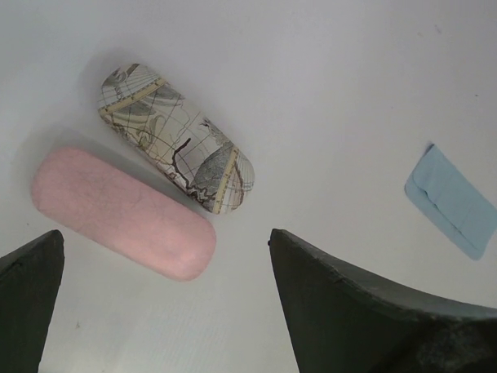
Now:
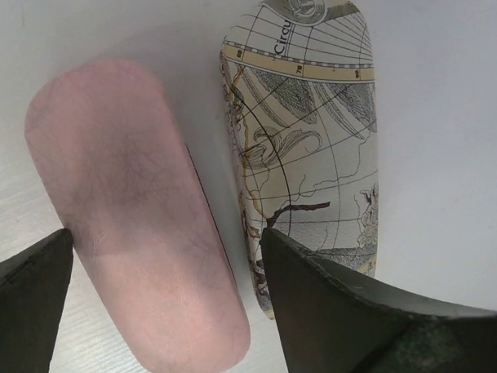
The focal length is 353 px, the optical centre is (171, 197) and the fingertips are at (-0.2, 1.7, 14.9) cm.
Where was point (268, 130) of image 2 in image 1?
[140, 128]
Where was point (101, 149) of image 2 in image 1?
[73, 184]
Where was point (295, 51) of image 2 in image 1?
[126, 93]
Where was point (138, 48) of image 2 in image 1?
[65, 139]
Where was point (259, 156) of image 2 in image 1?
[146, 141]
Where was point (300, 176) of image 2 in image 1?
[168, 136]
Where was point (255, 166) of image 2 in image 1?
[148, 146]
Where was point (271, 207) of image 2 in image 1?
[168, 158]
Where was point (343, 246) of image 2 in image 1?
[213, 151]
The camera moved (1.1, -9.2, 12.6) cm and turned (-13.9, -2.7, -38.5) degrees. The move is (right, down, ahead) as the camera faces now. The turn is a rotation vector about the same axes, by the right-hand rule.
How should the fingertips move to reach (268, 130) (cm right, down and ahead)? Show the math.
Same point in image 1: (140, 128)
Lens distortion: small
Corrected for the turn = (140, 128) rotated by (13.9, 2.7, 38.5) degrees = (237, 40)
Disparity in y = 40 - 130 = -90 px
Pixels from centre = 40 - 197 = -157 px
Depth = (focal length * move down - pixels from centre * move ahead) / disparity = (353 * (-9.2) - (-157) * 12.6) / (-90) = (-3247.6 - (-1978.2)) / (-90) = -1269.4 / (-90) = 14.1 cm
Right of the camera = (x - centre x) * depth / focal length = (268 - 171) * 14.1 / 353 = 3.9 cm
Down from the camera = (y - centre y) * depth / focal length = (130 - 197) * 14.1 / 353 = -2.7 cm
From the fingertips = (right, down, depth) - fingertips = (3.9, -2.7, 14.1) - (-0.2, 1.7, 14.9) = (4.1, -4.4, -0.8) cm
Between the fingers? no
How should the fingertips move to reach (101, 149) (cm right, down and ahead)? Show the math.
Same point in image 1: (73, 184)
Lens distortion: small
Corrected for the turn = (73, 184) rotated by (13.9, 2.7, 38.5) degrees = (144, 46)
Disparity in y = 46 - 149 = -103 px
Pixels from centre = 46 - 197 = -151 px
Depth = (focal length * move down - pixels from centre * move ahead) / disparity = (353 * (-9.2) - (-151) * 12.6) / (-103) = (-3247.6 - (-1902.6)) / (-103) = -1345 / (-103) = 13.1 cm
Right of the camera = (x - centre x) * depth / focal length = (101 - 171) * 13.1 / 353 = -2.6 cm
Down from the camera = (y - centre y) * depth / focal length = (149 - 197) * 13.1 / 353 = -1.8 cm
From the fingertips = (right, down, depth) - fingertips = (-2.6, -1.8, 13.1) - (-0.2, 1.7, 14.9) = (-2.4, -3.5, -1.8) cm
Between the fingers? no
